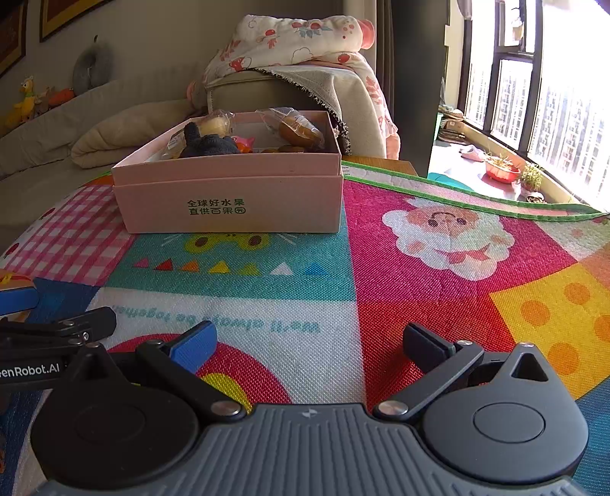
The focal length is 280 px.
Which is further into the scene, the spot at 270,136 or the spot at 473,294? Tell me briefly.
The spot at 270,136 is further.
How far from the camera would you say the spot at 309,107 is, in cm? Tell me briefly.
I'd say 38.2 centimeters.
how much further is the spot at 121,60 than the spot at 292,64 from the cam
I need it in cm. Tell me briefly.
The spot at 121,60 is farther by 46.0 centimeters.
